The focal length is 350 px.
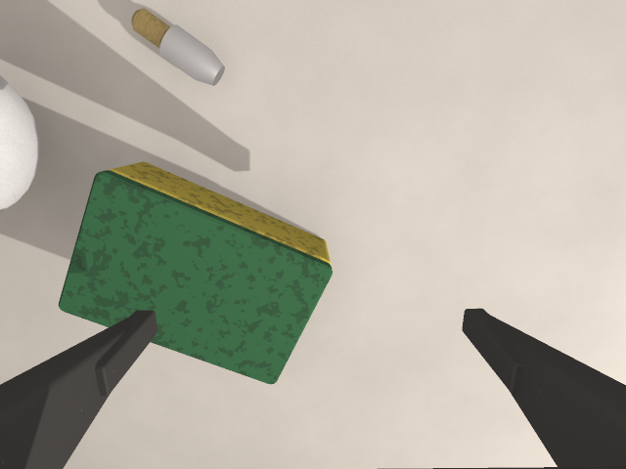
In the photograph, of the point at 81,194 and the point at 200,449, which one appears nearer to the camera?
the point at 81,194

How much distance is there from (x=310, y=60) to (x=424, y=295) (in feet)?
0.411

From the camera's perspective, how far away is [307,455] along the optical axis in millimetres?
212

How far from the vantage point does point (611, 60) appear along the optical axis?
15.0 cm

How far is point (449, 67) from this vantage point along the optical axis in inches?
5.87

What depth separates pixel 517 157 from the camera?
0.161 m

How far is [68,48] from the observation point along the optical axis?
0.467ft

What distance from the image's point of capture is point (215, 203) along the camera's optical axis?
0.475 ft

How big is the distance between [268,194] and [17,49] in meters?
0.116

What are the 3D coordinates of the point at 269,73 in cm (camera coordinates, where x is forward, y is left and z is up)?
(14.8, 1.8, 6.8)

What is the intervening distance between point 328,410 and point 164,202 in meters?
0.150

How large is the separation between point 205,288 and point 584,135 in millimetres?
180

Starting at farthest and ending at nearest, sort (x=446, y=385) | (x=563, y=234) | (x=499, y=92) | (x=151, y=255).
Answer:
(x=446, y=385) → (x=563, y=234) → (x=499, y=92) → (x=151, y=255)

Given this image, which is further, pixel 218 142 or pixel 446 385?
pixel 446 385

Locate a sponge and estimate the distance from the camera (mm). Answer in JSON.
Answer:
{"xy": [195, 270], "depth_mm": 133}

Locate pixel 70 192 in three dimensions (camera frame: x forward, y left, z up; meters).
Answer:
(0.160, 0.111, 0.019)

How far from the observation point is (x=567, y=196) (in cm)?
16.8

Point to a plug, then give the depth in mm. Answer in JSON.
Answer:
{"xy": [179, 48], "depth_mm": 132}

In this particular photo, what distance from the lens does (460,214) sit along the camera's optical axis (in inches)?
6.65
